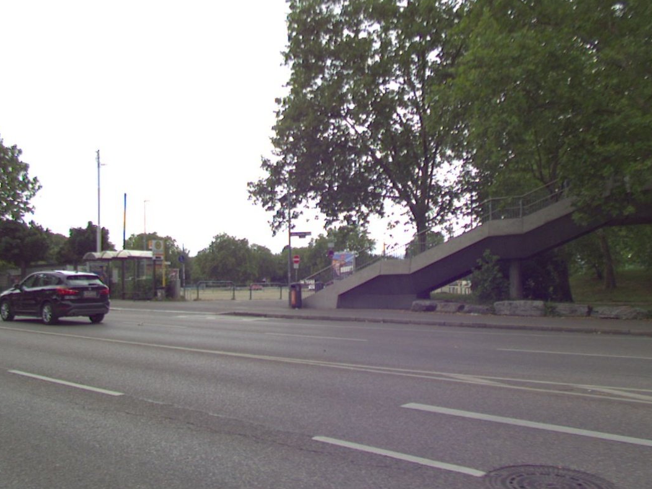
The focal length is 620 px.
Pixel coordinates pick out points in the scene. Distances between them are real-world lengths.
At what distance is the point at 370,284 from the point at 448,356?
49.5 feet

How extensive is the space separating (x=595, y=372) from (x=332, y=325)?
11006mm

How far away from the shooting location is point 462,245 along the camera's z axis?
24.3 meters

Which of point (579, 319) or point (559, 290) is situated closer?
point (579, 319)

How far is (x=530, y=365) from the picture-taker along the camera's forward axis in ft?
31.4

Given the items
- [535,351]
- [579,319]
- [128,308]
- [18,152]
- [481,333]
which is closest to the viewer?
[535,351]

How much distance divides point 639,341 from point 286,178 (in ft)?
70.4

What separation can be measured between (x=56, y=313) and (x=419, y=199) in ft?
68.1

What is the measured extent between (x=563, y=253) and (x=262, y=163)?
1659cm

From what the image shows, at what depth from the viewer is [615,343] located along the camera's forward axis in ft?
44.5

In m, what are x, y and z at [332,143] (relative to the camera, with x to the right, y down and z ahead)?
(0.29, -4.68, 29.67)

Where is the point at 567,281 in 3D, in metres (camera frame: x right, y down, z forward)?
(12.72, 1.89, 33.30)

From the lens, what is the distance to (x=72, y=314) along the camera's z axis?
55.9ft

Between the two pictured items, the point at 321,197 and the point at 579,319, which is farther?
the point at 321,197

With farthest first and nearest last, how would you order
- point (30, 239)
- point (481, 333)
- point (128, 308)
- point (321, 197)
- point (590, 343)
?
point (30, 239) → point (321, 197) → point (128, 308) → point (481, 333) → point (590, 343)

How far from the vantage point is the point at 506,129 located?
16.7 metres

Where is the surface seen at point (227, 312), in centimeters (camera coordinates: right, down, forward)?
(-400, 268, 2492)

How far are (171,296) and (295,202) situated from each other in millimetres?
9427

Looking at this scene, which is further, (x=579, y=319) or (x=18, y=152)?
(x=18, y=152)

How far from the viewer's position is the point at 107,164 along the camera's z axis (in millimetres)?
38074

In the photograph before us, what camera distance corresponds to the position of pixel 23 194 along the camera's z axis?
151 feet

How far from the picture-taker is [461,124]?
20.2 metres

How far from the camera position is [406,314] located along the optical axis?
73.3 feet
